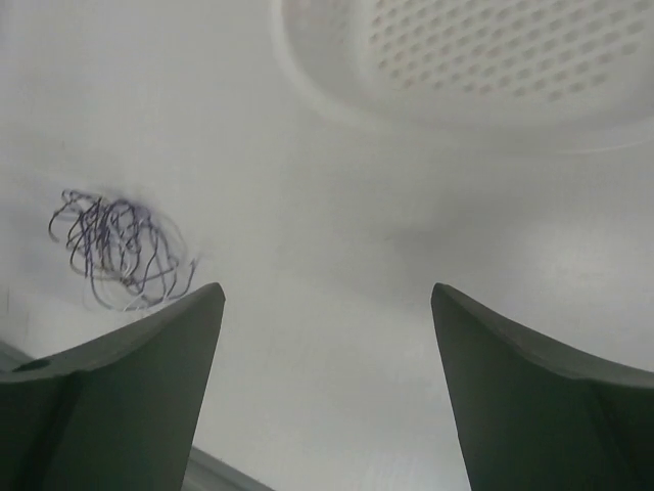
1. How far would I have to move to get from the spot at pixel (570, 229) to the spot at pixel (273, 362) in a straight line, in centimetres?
It's about 25.9 centimetres.
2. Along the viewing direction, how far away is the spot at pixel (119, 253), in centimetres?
Around 42.4 centimetres.
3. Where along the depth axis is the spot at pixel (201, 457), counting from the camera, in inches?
Depth: 16.0 inches.
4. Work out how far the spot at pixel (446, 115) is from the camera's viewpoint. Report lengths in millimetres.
That's 284 millimetres.
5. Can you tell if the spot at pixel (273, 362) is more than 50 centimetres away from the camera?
No.
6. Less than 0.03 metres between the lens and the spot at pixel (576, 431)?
No.
